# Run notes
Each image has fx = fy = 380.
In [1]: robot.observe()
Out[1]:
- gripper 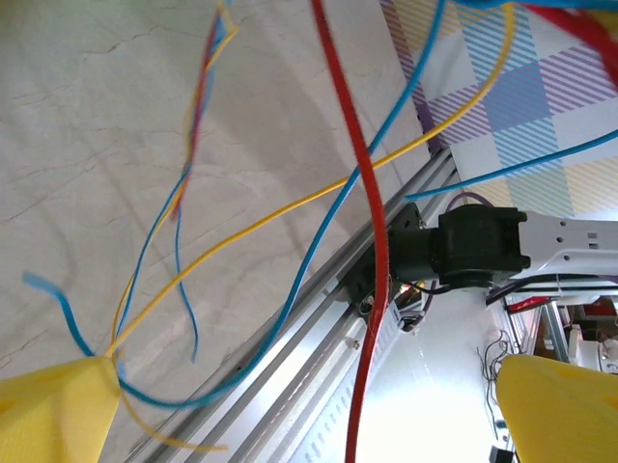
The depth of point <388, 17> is 644 millimetres.
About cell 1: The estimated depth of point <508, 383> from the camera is 89 millimetres.
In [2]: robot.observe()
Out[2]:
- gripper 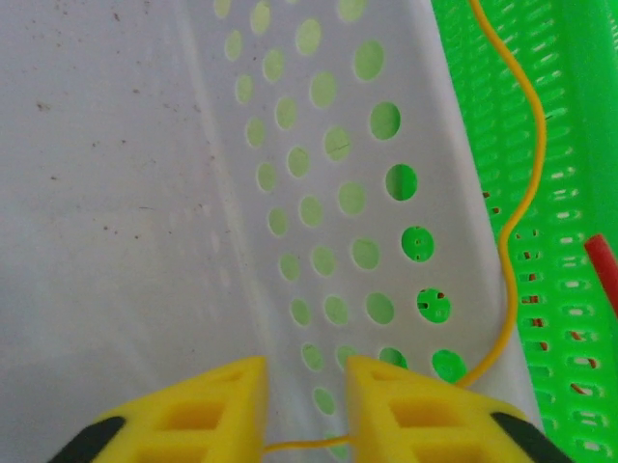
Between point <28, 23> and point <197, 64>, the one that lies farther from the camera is point <197, 64>.
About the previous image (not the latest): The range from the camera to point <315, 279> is 378 millimetres.
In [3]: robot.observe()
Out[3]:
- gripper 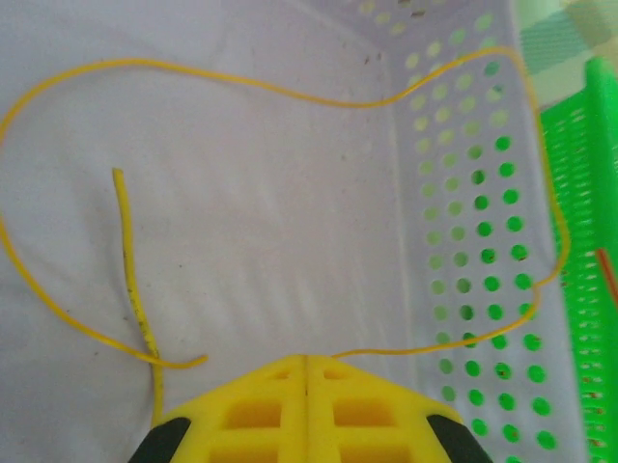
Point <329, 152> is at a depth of 204 millimetres.
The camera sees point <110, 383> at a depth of 118 millimetres.
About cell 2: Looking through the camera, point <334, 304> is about 106 millimetres away.
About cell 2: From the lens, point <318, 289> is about 109 millimetres away.
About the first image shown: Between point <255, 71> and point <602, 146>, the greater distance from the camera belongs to point <602, 146>.
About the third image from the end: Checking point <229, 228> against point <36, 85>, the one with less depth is point <36, 85>.
